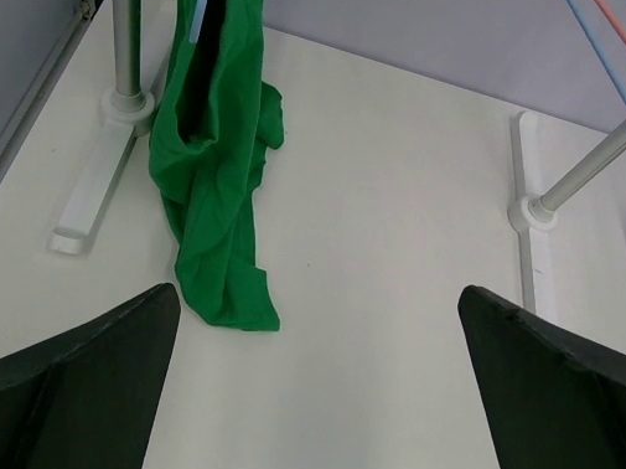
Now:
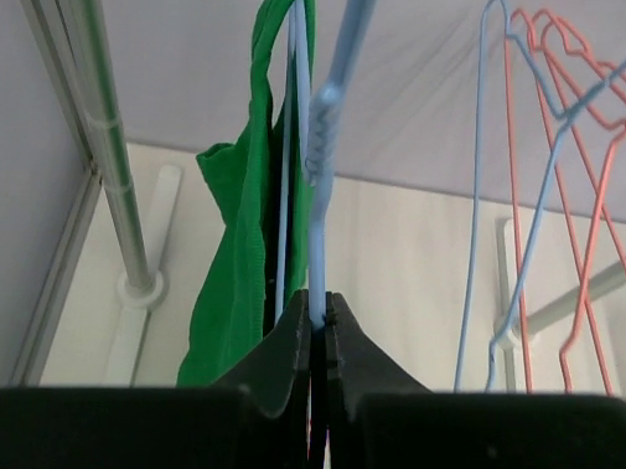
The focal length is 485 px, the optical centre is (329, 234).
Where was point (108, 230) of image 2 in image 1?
[96, 56]
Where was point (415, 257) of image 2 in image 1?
[427, 135]
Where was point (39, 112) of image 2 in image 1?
out of view
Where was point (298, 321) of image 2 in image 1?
on the gripper
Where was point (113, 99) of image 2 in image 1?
out of view
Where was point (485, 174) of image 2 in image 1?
[504, 61]
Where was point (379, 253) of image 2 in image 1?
[390, 126]
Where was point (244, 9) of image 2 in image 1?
out of view
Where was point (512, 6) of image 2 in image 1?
out of view
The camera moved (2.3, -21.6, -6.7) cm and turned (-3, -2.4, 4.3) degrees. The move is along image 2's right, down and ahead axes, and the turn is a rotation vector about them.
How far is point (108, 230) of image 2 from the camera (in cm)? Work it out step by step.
Match in image 1: (96, 56)
Lens distortion: small
With the camera's turn undone = (96, 56) rotated by (3, 2.4, -4.3) degrees = (103, 48)
Parallax in y = 48 − 230 = -182 px
Pixels from centre = 48 − 234 = -186 px
Depth = (focal length × move down − pixels from centre × move ahead) / parallax = (485 × (-21.6) − (-186) × (-6.7)) / (-182) = (-10476 − 1246.2) / (-182) = -11722.2 / (-182) = 64.4 cm
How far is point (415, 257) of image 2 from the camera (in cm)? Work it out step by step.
Match in image 1: (427, 135)
Lens distortion: small
With the camera's turn undone = (427, 135) rotated by (3, 2.4, -4.3) degrees = (441, 99)
Parallax in y = 99 − 257 = -158 px
Pixels from centre = 99 − 234 = -135 px
Depth = (focal length × move down − pixels from centre × move ahead) / parallax = (485 × (-21.6) − (-135) × (-6.7)) / (-158) = (-10476 − 904.5) / (-158) = -11380.5 / (-158) = 72.0 cm
